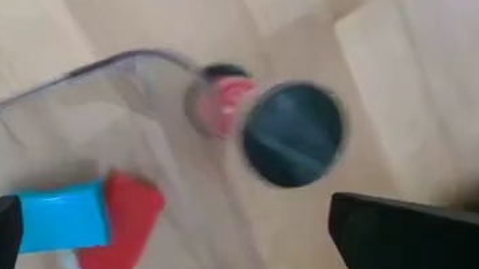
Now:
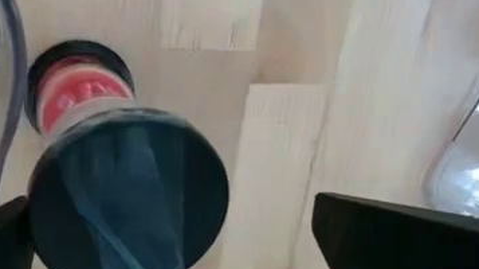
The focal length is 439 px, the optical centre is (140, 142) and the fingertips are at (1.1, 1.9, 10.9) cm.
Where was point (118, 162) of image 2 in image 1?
[275, 117]
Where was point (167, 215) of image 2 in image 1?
[316, 131]
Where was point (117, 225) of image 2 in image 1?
[294, 145]
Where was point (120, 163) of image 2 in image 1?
[276, 117]
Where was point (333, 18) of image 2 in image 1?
out of view
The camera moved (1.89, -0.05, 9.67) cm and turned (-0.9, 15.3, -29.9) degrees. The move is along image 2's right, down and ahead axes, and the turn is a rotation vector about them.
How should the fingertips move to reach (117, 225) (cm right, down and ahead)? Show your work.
In image 1: (294, 145)
Lens distortion: small
Corrected for the turn = (294, 145) rotated by (0.9, -15.3, 29.9) degrees = (157, 182)
Shift in y = 182 − 225 = -43 px
Pixels from centre = 182 − 142 = 40 px
Depth = (focal length × move down − pixels from centre × move ahead) ÷ shift = (439 × (-0.05) − 40 × 9.67) ÷ (-43) = (-21.95 − 386.8) ÷ (-43) = -408.75 ÷ (-43) = 9.5 cm
Right of the camera = (x − centre x) × depth ÷ focal length = (117 − 140) × 9.5 ÷ 439 = -0.5 cm
Down from the camera = (y − centre y) × depth ÷ focal length = (225 − 142) × 9.5 ÷ 439 = 1.8 cm
From the fingertips = (right, down, depth) − fingertips = (-0.5, 1.8, 9.5) − (1.1, 1.9, 10.9) = (-1.6, -0.1, -1.4) cm
If I closed now, would that point be between the fingertips? yes
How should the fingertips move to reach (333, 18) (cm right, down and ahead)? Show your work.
In image 1: out of view, so can't triangulate
Depth ≈ 20.5 cm
Right of the camera = (x − centre x) × depth ÷ focal length = (333 − 140) × 20.5 ÷ 439 = 9.0 cm
Down from the camera = (y − centre y) × depth ÷ focal length = (18 − 142) × 20.5 ÷ 439 = -5.8 cm
From the fingertips = (right, down, depth) − fingertips = (9.0, -5.8, 20.5) − (1.1, 1.9, 10.9) = (7.9, -7.7, 9.6) cm
If I closed now, would that point be between the fingertips? no
